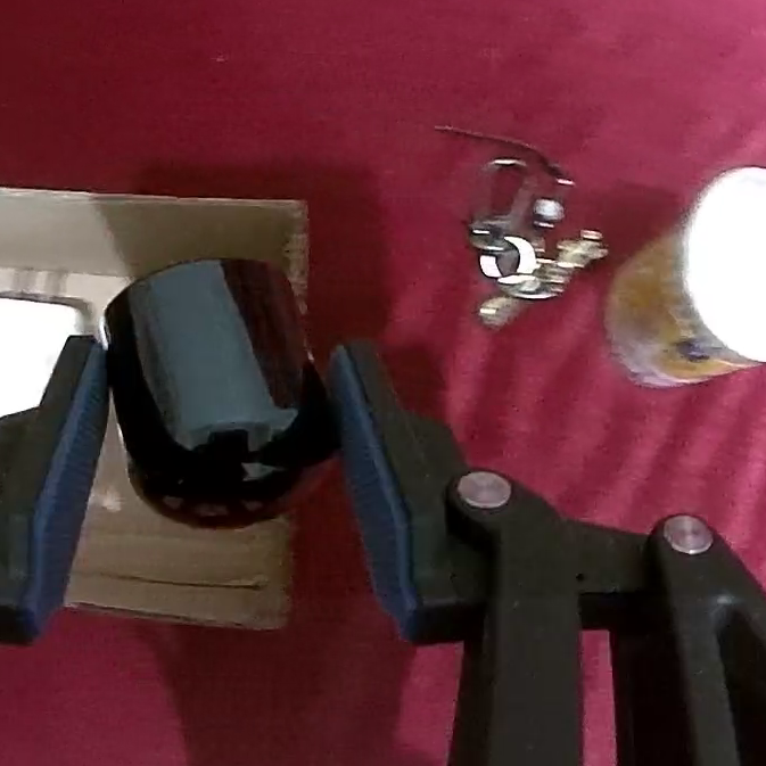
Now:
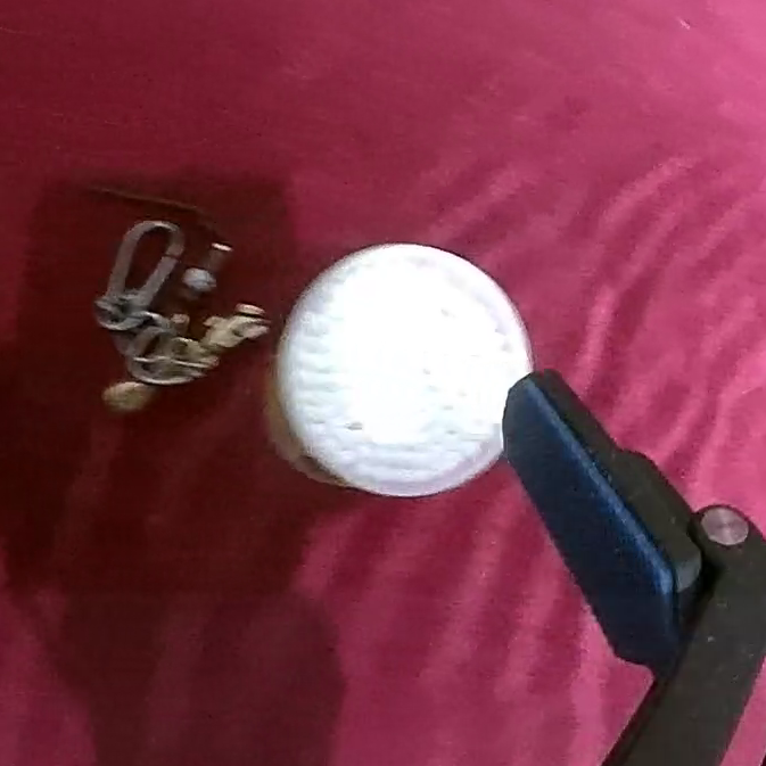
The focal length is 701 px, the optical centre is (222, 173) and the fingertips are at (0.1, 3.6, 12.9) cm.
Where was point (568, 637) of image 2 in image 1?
out of view
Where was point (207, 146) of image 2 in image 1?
[531, 94]
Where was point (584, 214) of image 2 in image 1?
out of view
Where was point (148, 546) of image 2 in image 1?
[514, 446]
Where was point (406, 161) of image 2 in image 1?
[683, 116]
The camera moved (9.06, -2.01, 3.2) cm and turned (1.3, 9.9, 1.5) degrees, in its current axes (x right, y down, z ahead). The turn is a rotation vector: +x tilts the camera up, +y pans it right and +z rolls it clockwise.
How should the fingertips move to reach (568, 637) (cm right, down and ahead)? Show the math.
Same point in image 1: out of view, so can't triangulate
Depth ≈ 19.1 cm
Right of the camera ≈ 12.6 cm
Down from the camera ≈ 16.9 cm
From the fingertips = (right, down, depth) − fingertips = (12.6, 16.9, 19.1) − (0.1, 3.6, 12.9) = (12.5, 13.3, 6.2) cm
Would the fingertips close on that exact spot? no
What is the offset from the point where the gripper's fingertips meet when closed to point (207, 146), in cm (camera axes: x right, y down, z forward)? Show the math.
Same point in image 1: (531, 94)
Lens distortion: too large to triangulate
Depth ≈ 27.3 cm
Right of the camera = (x − centre x) × depth ÷ focal length = (207 − 222) × 27.3 ÷ 701 = -0.6 cm
Down from the camera = (y − centre y) × depth ÷ focal length = (146 − 173) × 27.3 ÷ 701 = -1.1 cm
From the fingertips = (right, down, depth) − fingertips = (-0.6, -1.1, 27.3) − (0.1, 3.6, 12.9) = (-0.7, -4.7, 14.4) cm
Would the fingertips close on that exact spot? no
